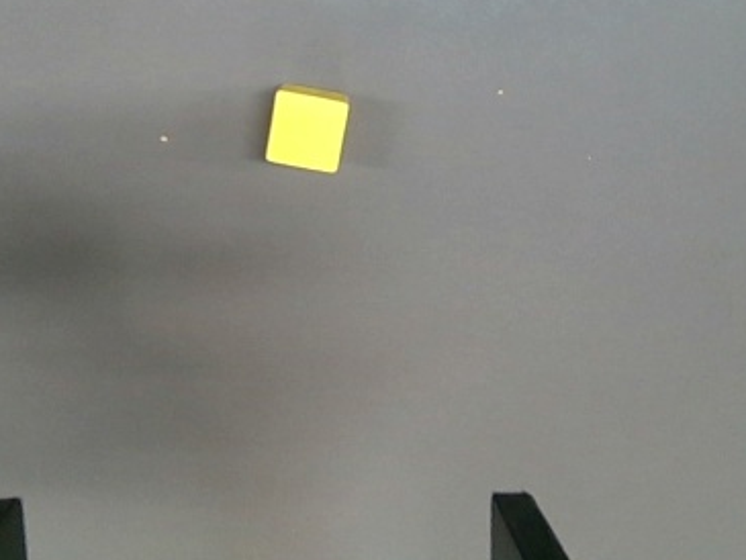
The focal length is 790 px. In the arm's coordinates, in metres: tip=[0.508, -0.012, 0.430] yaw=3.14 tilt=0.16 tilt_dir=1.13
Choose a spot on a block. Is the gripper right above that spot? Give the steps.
Block: pixel (307, 129)
Spot straight below the gripper: (327, 164)
Offset right in the image: about -0.013 m
Offset up in the image: about 0.024 m
Image right, in the arm's axes = (cos(yaw), sin(yaw)) = (cos(3.14), sin(3.14)) = (-1.000, 0.002)
Image up, in the arm's axes = (-sin(yaw), cos(yaw)) = (-0.002, -1.000)
Move = offset right * image right + offset up * image up = -0.013 * (-1.000, 0.002) + 0.024 * (-0.002, -1.000) = (0.013, -0.024) m
Goal = tip + move = (0.508, -0.012) + (0.013, -0.024) = (0.521, -0.036) m
Distance to move = sqrt(0.013^2 + (-0.024)^2) = 0.027 m
Lined up (within 0.02 m)? 0.027 >= 0.02, so no
